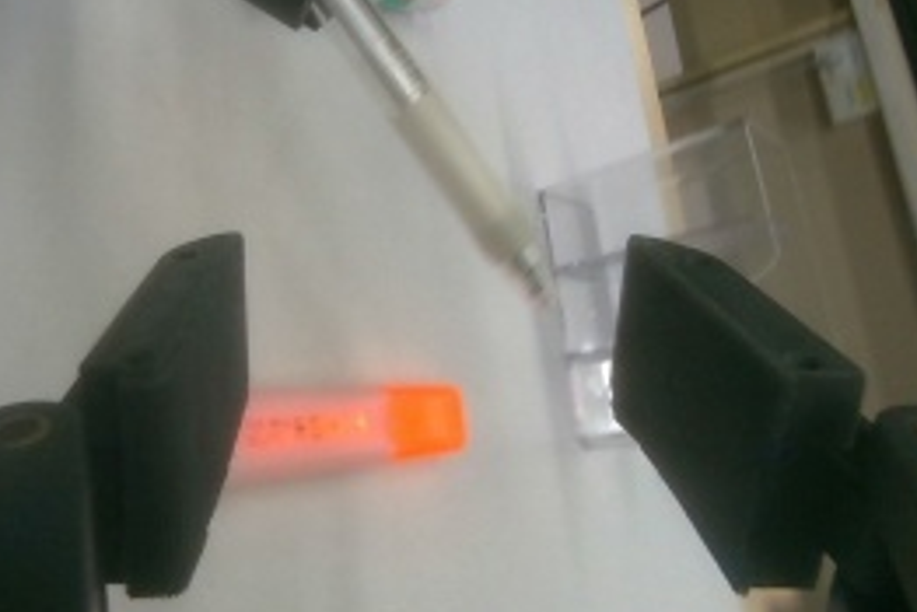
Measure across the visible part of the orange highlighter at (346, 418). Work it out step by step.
Actual size: about 2.1 cm
Endpoints: (345, 391), (349, 465)
Size in pixels = sqrt((349 - 345)^2 + (465 - 391)^2) = 74 px
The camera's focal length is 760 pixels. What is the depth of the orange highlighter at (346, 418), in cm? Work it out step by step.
Depth = focal length * actual size / size in pixels = 760 * 2.1 / 74 = 21.6 cm
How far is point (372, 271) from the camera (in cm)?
27.1
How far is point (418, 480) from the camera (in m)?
0.261
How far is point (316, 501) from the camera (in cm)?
22.6
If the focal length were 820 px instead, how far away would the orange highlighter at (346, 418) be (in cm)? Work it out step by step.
Depth = focal length * actual size / size in pixels = 820 * 2.1 / 74 = 23.3 cm
